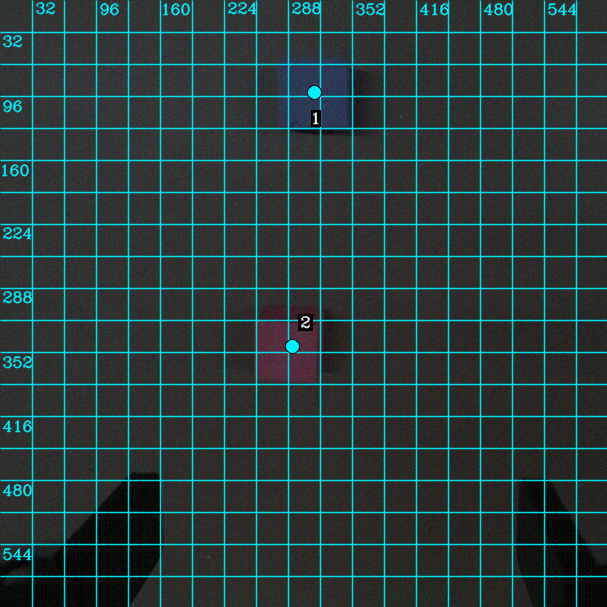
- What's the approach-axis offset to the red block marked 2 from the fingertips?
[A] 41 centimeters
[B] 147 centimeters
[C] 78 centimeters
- A
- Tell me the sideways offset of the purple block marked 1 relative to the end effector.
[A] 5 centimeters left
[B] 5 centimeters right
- A
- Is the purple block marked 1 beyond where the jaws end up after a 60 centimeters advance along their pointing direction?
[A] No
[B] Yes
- A
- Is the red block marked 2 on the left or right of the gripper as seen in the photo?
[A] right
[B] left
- B
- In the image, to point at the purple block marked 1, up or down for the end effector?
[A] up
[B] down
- A
